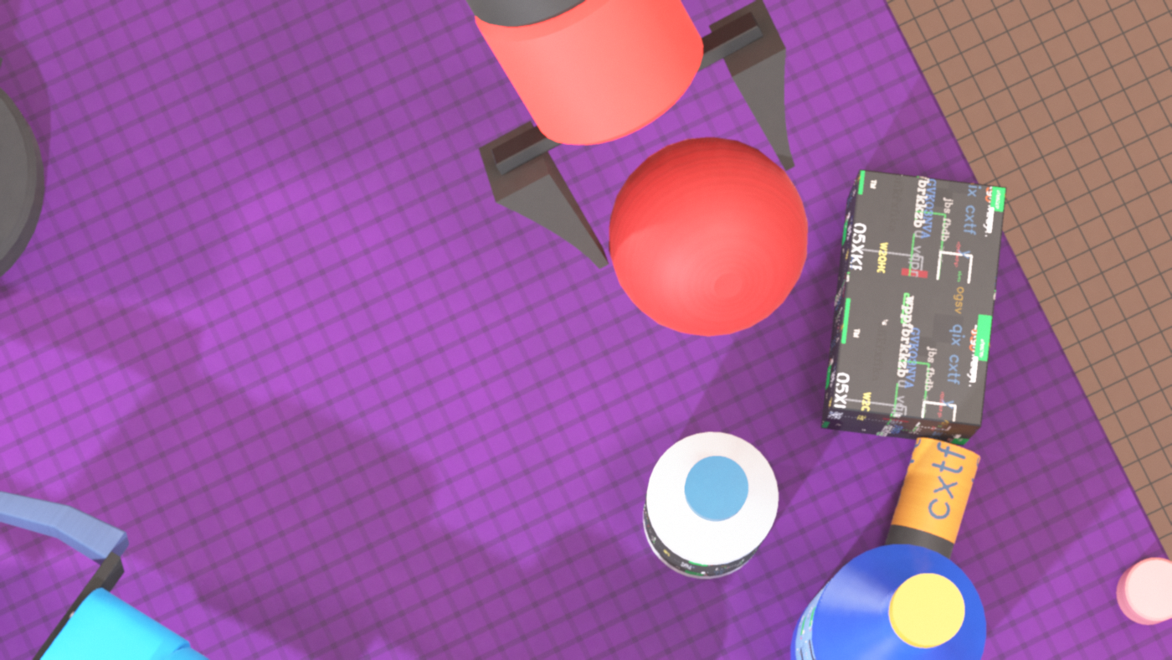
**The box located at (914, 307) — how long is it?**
0.13 meters

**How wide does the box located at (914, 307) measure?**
0.08 meters

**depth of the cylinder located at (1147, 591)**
1.70 meters

